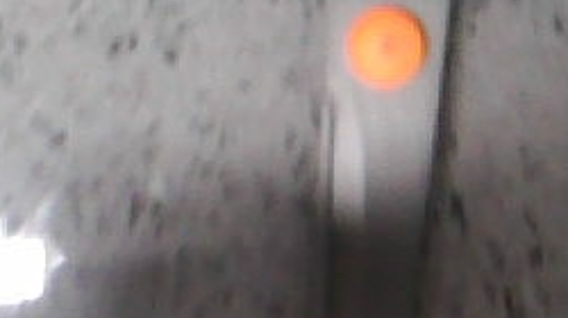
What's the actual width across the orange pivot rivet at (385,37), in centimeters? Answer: About 1.0 centimeters.
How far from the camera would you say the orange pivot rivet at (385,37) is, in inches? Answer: About 5.4 inches.
